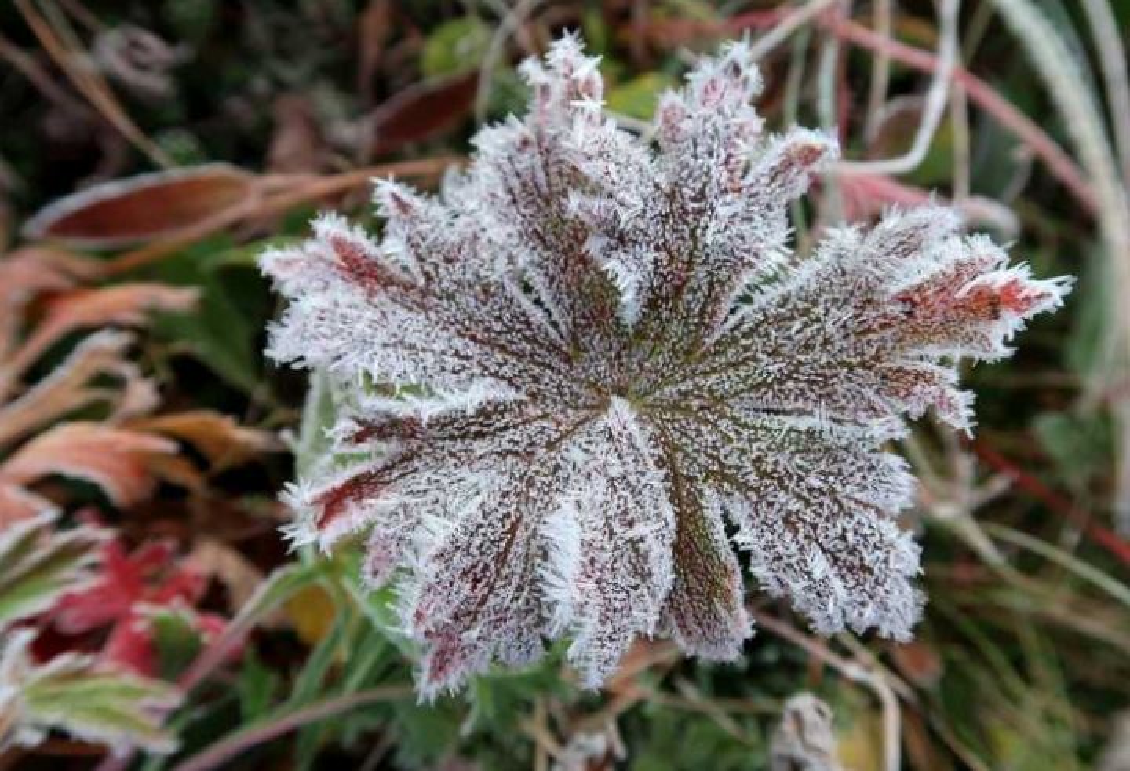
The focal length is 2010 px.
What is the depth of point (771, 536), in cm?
18.9
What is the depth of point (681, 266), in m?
0.191
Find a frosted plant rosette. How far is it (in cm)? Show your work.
Position in the image: (633, 383)
Opposite edges: (338, 427), (1066, 289)
Span in the image = sqrt((1066 - 338)^2 + (427 - 289)^2) = 741 px
True span: about 7.0 cm
Depth = focal length * true span / span in the image = 2010 * 7.0 / 741 = 19.0 cm
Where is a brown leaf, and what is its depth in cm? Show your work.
Position in the image: (142, 206)
Opposite edges: (24, 233), (253, 182)
Span in the image = sqrt((253 - 24)^2 + (233 - 182)^2) = 235 px
True span: about 3.0 cm
Depth = focal length * true span / span in the image = 2010 * 3.0 / 235 = 25.7 cm
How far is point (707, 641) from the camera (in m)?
0.190
